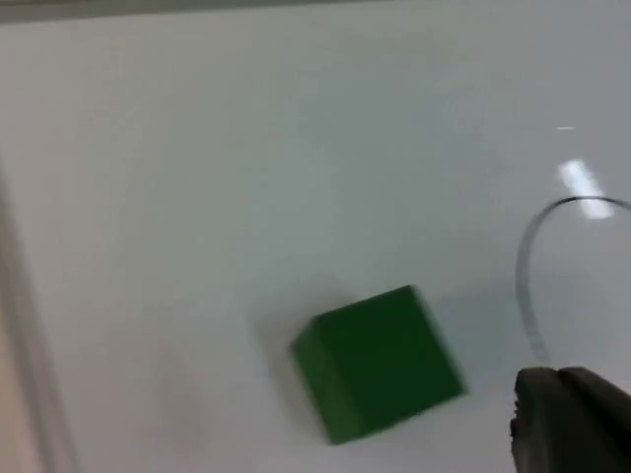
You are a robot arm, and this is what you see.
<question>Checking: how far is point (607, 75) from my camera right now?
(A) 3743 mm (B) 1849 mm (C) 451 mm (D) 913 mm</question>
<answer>(C) 451 mm</answer>
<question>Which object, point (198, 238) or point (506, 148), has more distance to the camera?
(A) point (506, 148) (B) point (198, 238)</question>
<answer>(A) point (506, 148)</answer>
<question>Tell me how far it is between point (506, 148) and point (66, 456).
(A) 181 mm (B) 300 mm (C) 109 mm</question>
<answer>(B) 300 mm</answer>
